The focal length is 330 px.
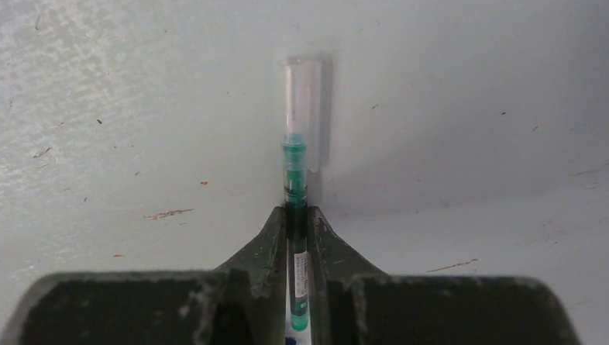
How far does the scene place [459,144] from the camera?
0.135m

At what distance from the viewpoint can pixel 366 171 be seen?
0.461 feet

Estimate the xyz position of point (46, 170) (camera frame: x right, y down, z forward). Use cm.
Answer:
(-11.0, -0.1, 13.8)

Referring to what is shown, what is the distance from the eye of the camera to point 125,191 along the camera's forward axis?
0.472ft

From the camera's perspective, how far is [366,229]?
157 millimetres

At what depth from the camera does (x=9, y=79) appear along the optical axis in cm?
11.8

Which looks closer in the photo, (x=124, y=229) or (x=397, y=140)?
(x=397, y=140)

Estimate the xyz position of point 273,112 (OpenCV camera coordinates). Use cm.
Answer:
(-1.2, -2.3, 12.6)

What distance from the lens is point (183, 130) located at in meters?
0.130

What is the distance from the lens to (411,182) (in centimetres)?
14.4

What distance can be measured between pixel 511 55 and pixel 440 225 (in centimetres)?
7.7

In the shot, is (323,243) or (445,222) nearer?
(323,243)

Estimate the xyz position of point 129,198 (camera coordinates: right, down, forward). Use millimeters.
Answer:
(-78, 12, 146)

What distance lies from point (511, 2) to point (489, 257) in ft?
0.383

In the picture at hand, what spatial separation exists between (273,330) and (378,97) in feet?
0.282

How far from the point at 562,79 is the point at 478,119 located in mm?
31

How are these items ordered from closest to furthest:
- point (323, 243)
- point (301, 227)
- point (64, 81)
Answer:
point (323, 243) < point (64, 81) < point (301, 227)

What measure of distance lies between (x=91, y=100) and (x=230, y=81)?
0.054 m

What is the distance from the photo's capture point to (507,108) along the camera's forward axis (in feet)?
0.417

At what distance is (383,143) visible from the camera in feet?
0.439

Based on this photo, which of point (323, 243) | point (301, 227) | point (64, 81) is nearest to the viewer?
point (323, 243)

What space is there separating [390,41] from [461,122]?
4.3cm

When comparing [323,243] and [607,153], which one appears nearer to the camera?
[323,243]
